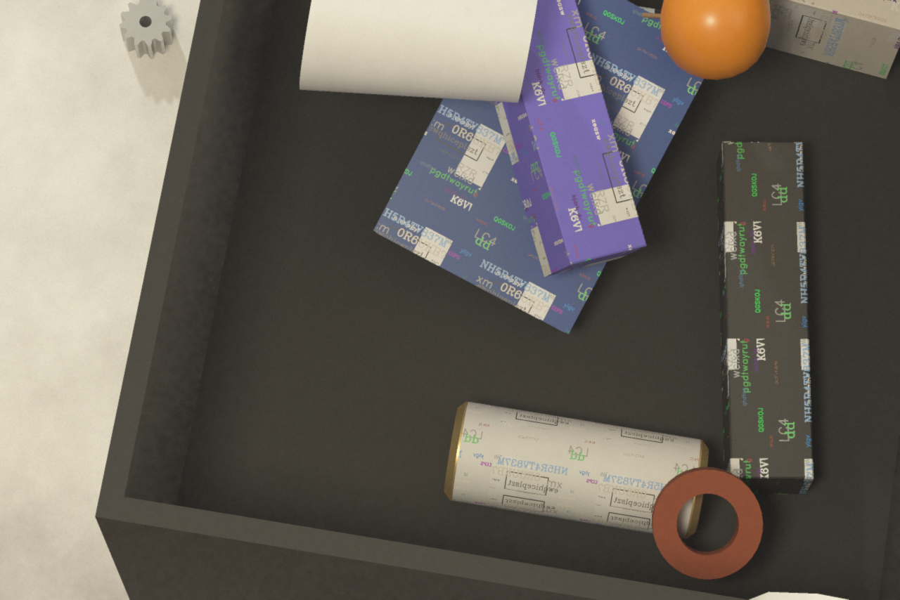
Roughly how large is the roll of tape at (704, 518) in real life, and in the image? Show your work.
True size ≈ 5.7 cm
Endpoints: (682, 473), (731, 572)
Size in the image = √((731 − 682)² + (572 − 473)²) = 110 px
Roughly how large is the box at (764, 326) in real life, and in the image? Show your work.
True size ≈ 19.2 cm
Endpoints: (760, 142), (769, 493)
Size in the image = √((769 − 760)² + (493 − 142)²) = 351 px
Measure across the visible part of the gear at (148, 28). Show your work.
True size ≈ 2.9 cm
Endpoints: (121, 34), (172, 24)
Size in the image = √((172 − 121)² + (34 − 24)²) = 52 px
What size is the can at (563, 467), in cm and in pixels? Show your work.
True size ≈ 11.3 cm
Endpoints: (450, 449), (665, 484)
Size in the image = √((665 − 450)² + (484 − 449)²) = 218 px
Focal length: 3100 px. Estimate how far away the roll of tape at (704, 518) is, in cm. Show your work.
Distance = focal length × true size ÷ size in the image = 3100 × 5.7 ÷ 110 = 160.6 cm
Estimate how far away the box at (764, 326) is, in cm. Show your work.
Distance = focal length × true size ÷ size in the image = 3100 × 19.2 ÷ 351 = 169.6 cm
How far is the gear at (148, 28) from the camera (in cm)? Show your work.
Distance = focal length × true size ÷ size in the image = 3100 × 2.9 ÷ 52 = 172.9 cm
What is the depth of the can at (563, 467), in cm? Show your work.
Distance = focal length × true size ÷ size in the image = 3100 × 11.3 ÷ 218 = 160.7 cm
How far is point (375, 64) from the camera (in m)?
1.536
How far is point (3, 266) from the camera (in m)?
1.700
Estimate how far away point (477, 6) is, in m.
1.534
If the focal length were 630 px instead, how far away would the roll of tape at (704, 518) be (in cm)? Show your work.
Distance = focal length × true size ÷ size in the image = 630 × 5.7 ÷ 110 = 32.6 cm
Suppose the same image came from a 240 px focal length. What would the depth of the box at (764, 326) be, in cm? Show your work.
Distance = focal length × true size ÷ size in the image = 240 × 19.2 ÷ 351 = 13.1 cm
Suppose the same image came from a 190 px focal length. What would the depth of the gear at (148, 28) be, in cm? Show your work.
Distance = focal length × true size ÷ size in the image = 190 × 2.9 ÷ 52 = 10.6 cm
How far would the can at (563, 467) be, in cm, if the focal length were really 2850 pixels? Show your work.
Distance = focal length × true size ÷ size in the image = 2850 × 11.3 ÷ 218 = 147.7 cm
